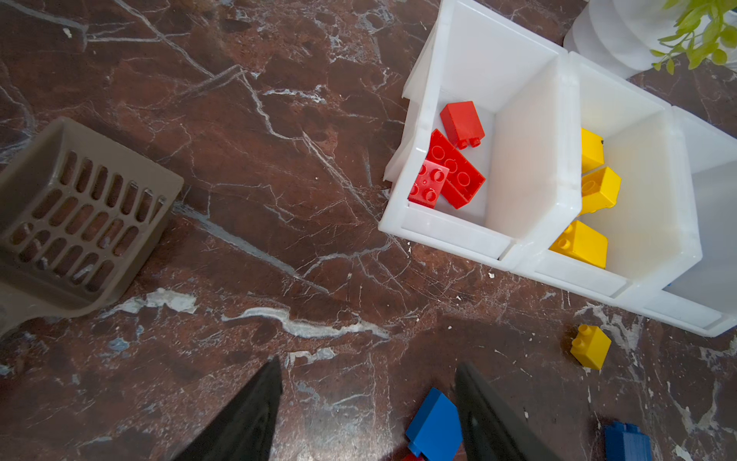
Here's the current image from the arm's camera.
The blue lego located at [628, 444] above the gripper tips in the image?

No.

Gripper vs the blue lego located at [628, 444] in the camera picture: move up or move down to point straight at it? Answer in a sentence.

As shown by the wrist cam, the gripper reaches the blue lego located at [628, 444] in aim by moving down.

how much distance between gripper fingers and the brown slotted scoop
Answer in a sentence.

The brown slotted scoop lies roughly 8.8 inches from the fingertips.

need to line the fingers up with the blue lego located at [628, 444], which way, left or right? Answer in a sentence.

The side of the gripper that the blue lego located at [628, 444] is on is the right.

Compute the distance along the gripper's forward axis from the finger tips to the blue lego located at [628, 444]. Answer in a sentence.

For the fingertips to be even with the blue lego located at [628, 444], the arm must advance 2.4 inches.

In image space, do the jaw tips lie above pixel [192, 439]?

Yes.

